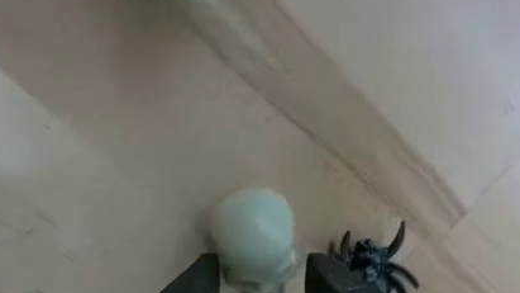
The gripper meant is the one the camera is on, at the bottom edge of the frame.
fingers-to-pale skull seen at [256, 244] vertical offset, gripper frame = Up: 10 millimeters.
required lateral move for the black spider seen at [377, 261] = Right.
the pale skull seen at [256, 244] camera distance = 107 millimeters.
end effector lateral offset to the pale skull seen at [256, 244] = Left: 5 millimeters.
